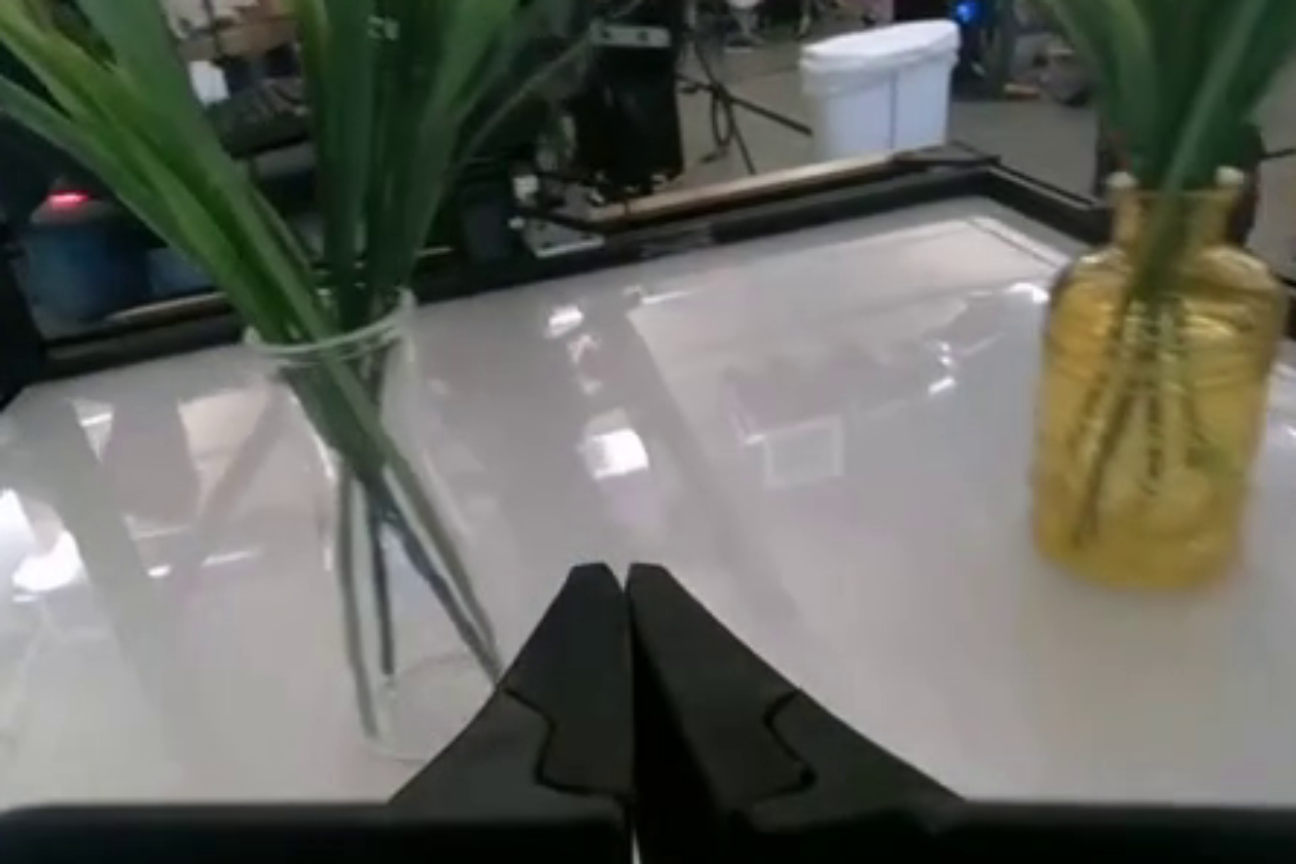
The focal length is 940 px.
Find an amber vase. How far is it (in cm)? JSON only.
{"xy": [1166, 325], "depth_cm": 28.3}
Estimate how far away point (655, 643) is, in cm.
8.3
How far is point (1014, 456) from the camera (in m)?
0.402
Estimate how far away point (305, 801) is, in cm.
30.6
